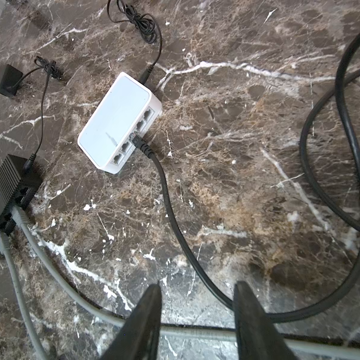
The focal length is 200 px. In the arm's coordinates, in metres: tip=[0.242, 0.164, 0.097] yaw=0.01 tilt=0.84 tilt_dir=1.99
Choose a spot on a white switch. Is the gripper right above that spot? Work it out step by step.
White switch: pixel (119, 121)
Going straight down, the gripper lands at: (238, 269)
Gap right in the picture ~ -0.125 m
Gap up in the picture ~ 0.147 m
Picture right, in the arm's axes = (cos(yaw), sin(yaw)) = (cos(0.01), sin(0.01)) = (1.000, 0.010)
Picture up, in the arm's axes = (-sin(yaw), cos(yaw)) = (-0.010, 1.000)
Move = gap right * picture right + gap up * picture up = -0.125 * (1.000, 0.010) + 0.147 * (-0.010, 1.000) = (-0.126, 0.146) m
Target = tip + move = (0.242, 0.164) + (-0.126, 0.146) = (0.116, 0.310) m
Distance to move = sqrt((-0.126)**2 + 0.146**2) = 0.193 m
Lined up (within 0.02 m)? 0.193 >= 0.02, so no
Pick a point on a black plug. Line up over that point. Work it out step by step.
Black plug: pixel (139, 143)
Going straight down, the gripper lands at: (238, 269)
Gap right in the picture ~ -0.099 m
Gap up in the picture ~ 0.120 m
Picture right, in the arm's axes = (cos(yaw), sin(yaw)) = (cos(0.01), sin(0.01)) = (1.000, 0.010)
Picture up, in the arm's axes = (-sin(yaw), cos(yaw)) = (-0.010, 1.000)
Move = gap right * picture right + gap up * picture up = -0.099 * (1.000, 0.010) + 0.120 * (-0.010, 1.000) = (-0.100, 0.119) m
Target = tip + move = (0.242, 0.164) + (-0.100, 0.119) = (0.142, 0.283) m
Distance to move = sqrt((-0.100)**2 + 0.119**2) = 0.155 m
Already lined up (within 0.02 m)? 0.155 >= 0.02, so no
